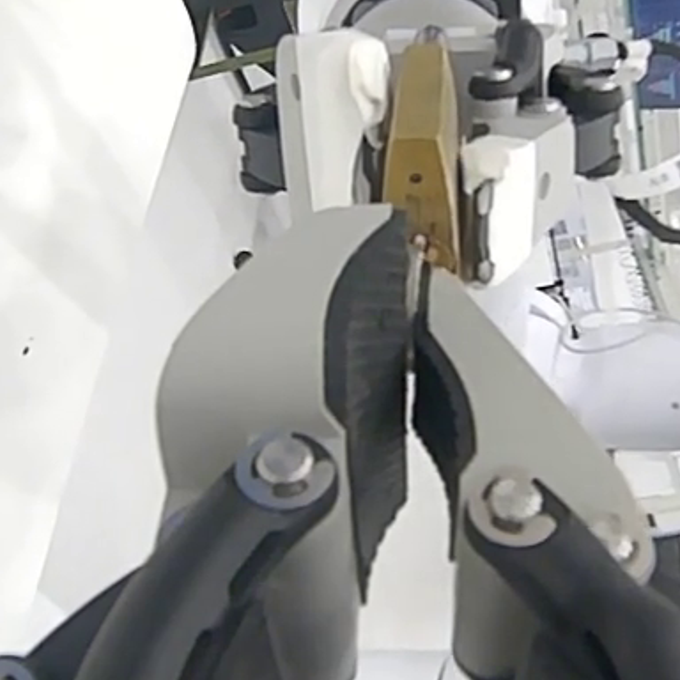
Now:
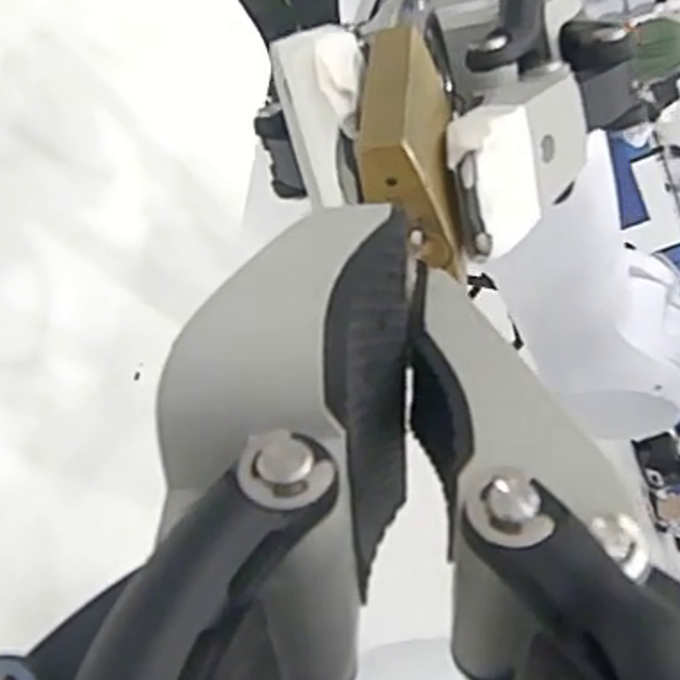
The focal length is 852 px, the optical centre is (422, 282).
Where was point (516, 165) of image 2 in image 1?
[521, 199]
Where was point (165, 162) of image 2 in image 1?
[79, 130]
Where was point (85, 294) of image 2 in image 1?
out of view
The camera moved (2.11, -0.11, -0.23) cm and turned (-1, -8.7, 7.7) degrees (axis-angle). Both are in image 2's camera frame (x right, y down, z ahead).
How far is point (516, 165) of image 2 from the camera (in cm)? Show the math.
In image 1: (521, 199)
Lens distortion: small
Without the rotation = (521, 199) rotated by (1, 8.7, -7.7) degrees = (642, 160)
Shift in x = 642 - 516 = 126 px
Pixels from centre = 642 - 422 = 220 px
Depth = (focal length * move right - pixels from centre * move ahead) / shift = (852 * 2.11 - 220 * (-0.23)) / 126 = (1797.72 - (-50.6)) / 126 = 1848.32 / 126 = 14.7 cm
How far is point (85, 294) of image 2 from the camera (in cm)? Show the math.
In image 1: out of view, so can't triangulate
Depth by eye: about 38.1 cm
